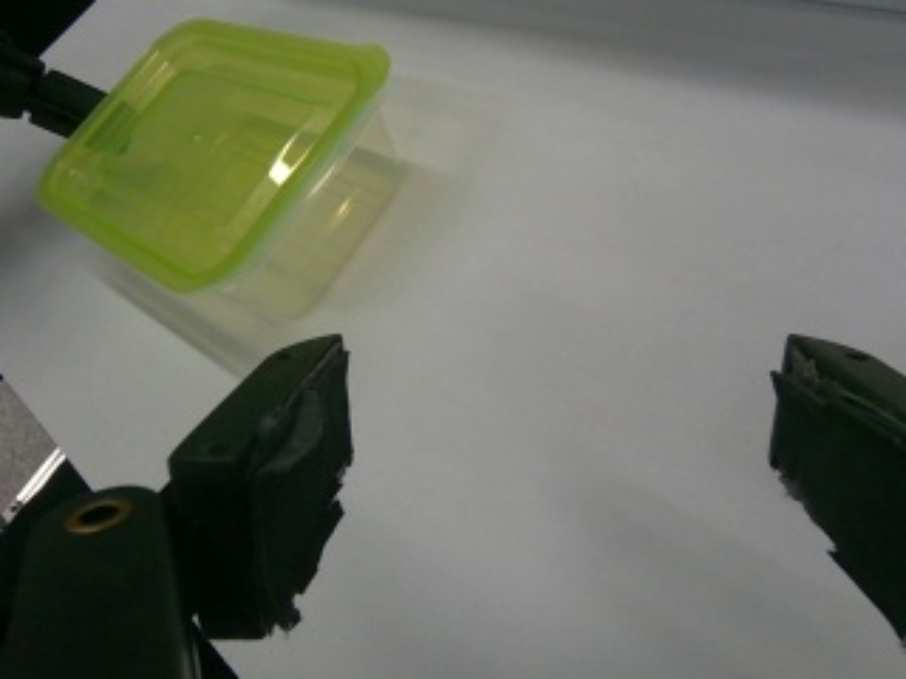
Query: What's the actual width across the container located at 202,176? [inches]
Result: 4.7
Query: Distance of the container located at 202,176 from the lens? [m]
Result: 0.231
